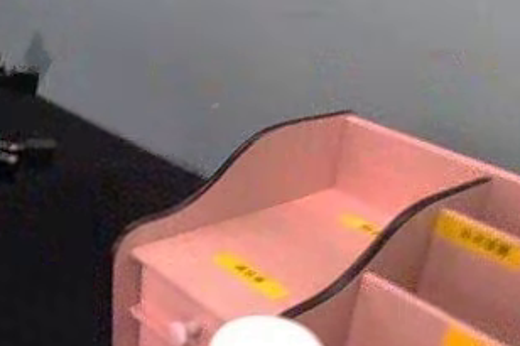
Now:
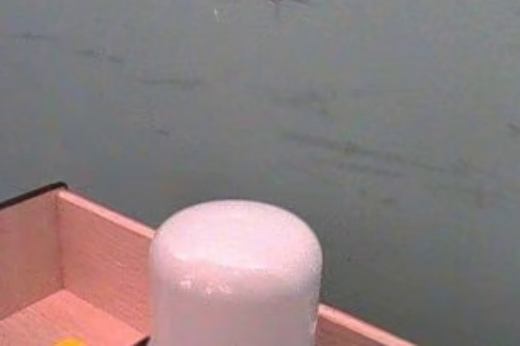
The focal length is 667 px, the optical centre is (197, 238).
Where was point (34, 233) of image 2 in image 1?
[327, 142]
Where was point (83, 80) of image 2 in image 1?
[348, 49]
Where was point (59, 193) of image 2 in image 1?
[347, 117]
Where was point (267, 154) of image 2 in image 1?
[496, 108]
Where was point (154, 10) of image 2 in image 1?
[422, 1]
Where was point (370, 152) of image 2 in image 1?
out of view
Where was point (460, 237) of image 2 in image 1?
out of view
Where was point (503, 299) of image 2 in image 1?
out of view
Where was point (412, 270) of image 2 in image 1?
out of view
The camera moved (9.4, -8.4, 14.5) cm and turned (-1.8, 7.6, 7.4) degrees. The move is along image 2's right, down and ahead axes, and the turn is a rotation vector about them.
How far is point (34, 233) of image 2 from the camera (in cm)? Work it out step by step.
Match in image 1: (327, 142)
Lens distortion: small
Without the rotation = (327, 142) rotated by (1.8, -7.6, -7.4) degrees = (223, 112)
Parallax in x = 223 - 34 = 189 px
Pixels from centre = 223 - 197 = 26 px
Depth = (focal length · move right - pixels from centre · move ahead) / parallax = (667 · 9.4 - 26 · 14.5) / 189 = (6269.8 - 377) / 189 = 5892.8 / 189 = 31.2 cm
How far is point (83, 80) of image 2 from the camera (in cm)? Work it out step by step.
Match in image 1: (348, 49)
Lens distortion: small
Without the rotation = (348, 49) rotated by (1.8, -7.6, -7.4) degrees = (232, 18)
Parallax in x = 232 - 83 = 149 px
Pixels from centre = 232 - 197 = 35 px
Depth = (focal length · move right - pixels from centre · move ahead) / parallax = (667 · 9.4 - 35 · 14.5) / 149 = (6269.8 - 507.5) / 149 = 5762.3 / 149 = 38.7 cm
